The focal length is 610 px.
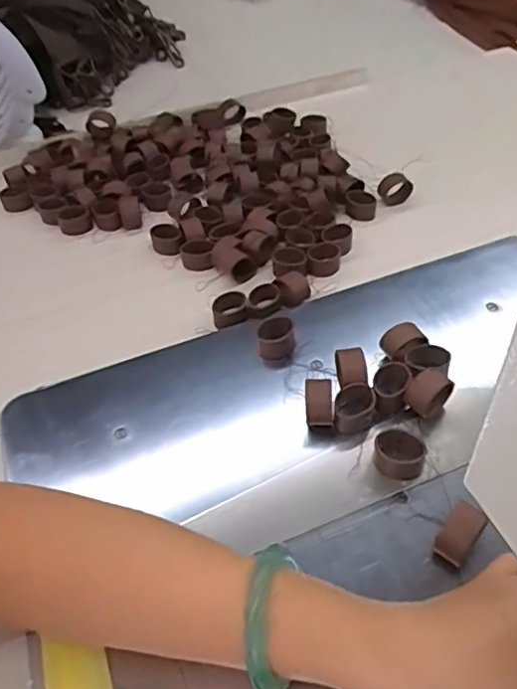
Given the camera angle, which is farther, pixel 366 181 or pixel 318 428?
pixel 366 181

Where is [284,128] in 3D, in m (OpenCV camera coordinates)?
(0.030, -0.243, 0.689)

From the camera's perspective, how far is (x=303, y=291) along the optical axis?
509 millimetres

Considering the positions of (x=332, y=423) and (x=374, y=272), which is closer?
(x=332, y=423)

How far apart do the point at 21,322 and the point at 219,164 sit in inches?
10.22

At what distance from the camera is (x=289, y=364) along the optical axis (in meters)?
0.46

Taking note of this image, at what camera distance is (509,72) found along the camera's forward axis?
2.824ft

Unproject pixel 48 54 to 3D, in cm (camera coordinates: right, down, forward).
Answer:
(-28.3, -39.1, 83.3)

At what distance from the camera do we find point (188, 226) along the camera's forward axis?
568 millimetres

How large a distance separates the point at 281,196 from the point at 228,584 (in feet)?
1.33

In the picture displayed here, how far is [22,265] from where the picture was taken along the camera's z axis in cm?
58.3

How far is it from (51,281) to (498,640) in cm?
45.3

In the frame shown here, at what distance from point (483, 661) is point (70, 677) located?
0.636 ft

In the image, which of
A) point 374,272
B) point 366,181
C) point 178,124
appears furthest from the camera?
point 178,124

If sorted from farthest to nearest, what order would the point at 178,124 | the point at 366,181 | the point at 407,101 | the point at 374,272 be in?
the point at 407,101
the point at 178,124
the point at 366,181
the point at 374,272

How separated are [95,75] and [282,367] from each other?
0.67m

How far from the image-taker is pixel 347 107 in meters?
0.83

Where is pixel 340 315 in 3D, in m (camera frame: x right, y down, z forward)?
(0.066, -0.023, 0.495)

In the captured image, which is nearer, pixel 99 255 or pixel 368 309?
pixel 368 309

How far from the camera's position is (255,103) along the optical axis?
0.75 m

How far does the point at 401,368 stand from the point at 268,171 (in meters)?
0.29

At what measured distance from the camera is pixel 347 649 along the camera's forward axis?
0.882ft

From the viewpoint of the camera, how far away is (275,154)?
2.076 feet
